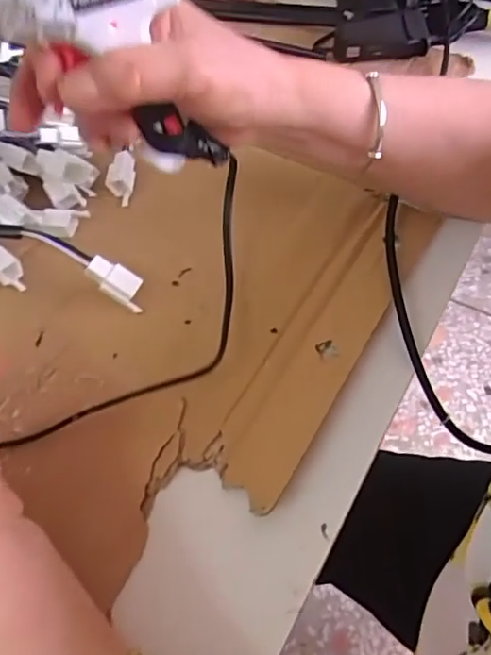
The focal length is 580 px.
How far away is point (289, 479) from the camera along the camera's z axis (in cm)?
29.2

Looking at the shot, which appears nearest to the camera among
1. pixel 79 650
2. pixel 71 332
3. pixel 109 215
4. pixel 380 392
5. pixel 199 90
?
pixel 79 650

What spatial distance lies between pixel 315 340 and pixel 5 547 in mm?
180

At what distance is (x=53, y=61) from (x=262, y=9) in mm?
340

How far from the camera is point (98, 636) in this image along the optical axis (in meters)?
0.23

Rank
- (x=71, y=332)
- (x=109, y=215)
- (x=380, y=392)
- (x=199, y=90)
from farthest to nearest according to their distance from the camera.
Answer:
1. (x=109, y=215)
2. (x=71, y=332)
3. (x=380, y=392)
4. (x=199, y=90)

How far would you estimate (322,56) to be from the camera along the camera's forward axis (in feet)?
1.55

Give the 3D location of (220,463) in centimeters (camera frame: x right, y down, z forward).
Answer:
(-1.0, 6.8, 30.4)

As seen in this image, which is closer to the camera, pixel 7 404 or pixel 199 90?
pixel 199 90

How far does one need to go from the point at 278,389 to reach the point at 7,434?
140 millimetres

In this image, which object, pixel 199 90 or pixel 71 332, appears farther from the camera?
pixel 71 332

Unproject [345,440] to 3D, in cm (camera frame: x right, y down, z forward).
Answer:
(5.4, 5.8, 30.6)

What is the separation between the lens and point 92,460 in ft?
1.01

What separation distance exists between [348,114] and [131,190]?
0.538 ft

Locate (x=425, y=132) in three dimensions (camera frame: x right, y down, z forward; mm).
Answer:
(104, -113, 315)

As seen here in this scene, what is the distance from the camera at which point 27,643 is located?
0.22 metres

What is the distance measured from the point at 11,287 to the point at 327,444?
0.694 feet

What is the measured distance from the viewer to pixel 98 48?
0.783ft

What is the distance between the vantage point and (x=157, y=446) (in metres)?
0.31

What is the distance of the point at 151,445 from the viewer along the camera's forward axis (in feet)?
1.01

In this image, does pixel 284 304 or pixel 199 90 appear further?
pixel 284 304

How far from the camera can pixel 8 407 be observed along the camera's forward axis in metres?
0.33

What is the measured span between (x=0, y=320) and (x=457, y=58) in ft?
1.33
